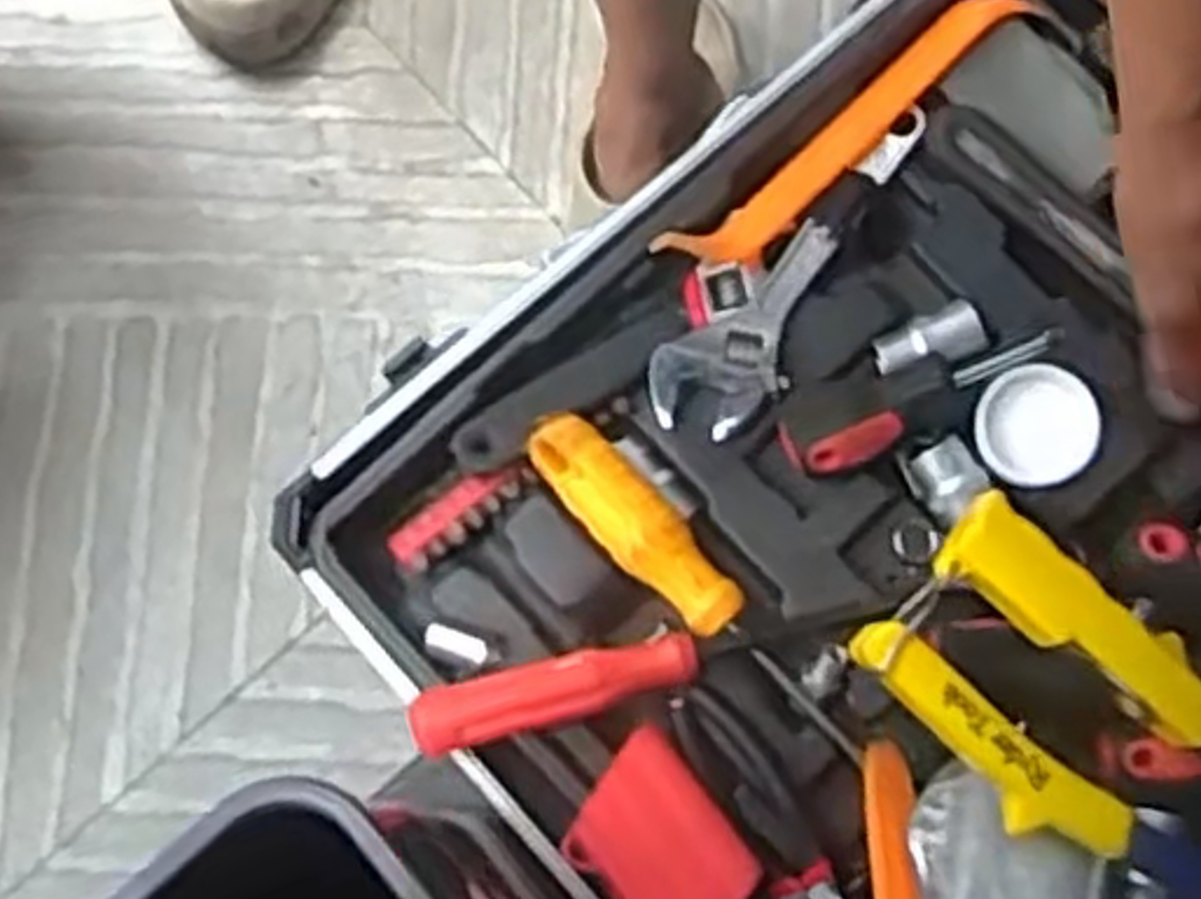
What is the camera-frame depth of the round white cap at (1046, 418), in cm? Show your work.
Opposite edges: (973, 426), (1103, 426)
Real size across the line of sight: about 4.5 cm
Apparent size = 1103 - 973 = 130 px
Focal length: about 1520 px
Distance from the camera = focal length * real size / apparent size = 1520 * 4.5 / 130 = 52.6 cm
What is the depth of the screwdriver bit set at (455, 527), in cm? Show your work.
Opposite edges: (394, 561), (521, 469)
Real size across the line of sight: about 5.4 cm
Apparent size = sqrt((521 - 394)^2 + (561 - 469)^2) = 157 px
Distance from the camera = focal length * real size / apparent size = 1520 * 5.4 / 157 = 52.3 cm
